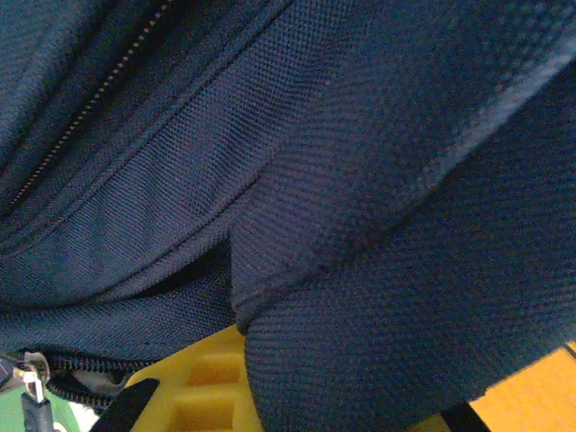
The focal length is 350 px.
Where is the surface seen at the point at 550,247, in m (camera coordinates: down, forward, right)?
(0.007, 0.079, 0.059)

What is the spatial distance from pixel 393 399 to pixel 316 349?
0.02m

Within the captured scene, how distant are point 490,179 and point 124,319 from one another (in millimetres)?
160

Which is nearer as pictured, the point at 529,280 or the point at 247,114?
the point at 529,280

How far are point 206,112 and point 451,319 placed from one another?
0.11 meters

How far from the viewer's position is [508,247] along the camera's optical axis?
0.265 ft

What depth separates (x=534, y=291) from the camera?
3.15 inches

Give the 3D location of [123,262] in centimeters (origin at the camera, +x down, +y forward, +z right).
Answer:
(2.2, 16.5, -7.6)

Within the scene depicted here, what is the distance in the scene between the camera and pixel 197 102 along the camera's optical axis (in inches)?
5.62

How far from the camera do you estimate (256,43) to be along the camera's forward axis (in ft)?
0.43

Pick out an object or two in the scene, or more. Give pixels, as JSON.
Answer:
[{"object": "navy fabric", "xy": [360, 271]}]

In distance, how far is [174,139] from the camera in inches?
5.87

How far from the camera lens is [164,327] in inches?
6.35

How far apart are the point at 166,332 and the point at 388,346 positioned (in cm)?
11.4

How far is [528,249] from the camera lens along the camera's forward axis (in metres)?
0.08

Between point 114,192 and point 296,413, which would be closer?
point 296,413

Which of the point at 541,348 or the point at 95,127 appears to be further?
the point at 95,127

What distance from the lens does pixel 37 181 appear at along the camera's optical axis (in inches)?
6.94
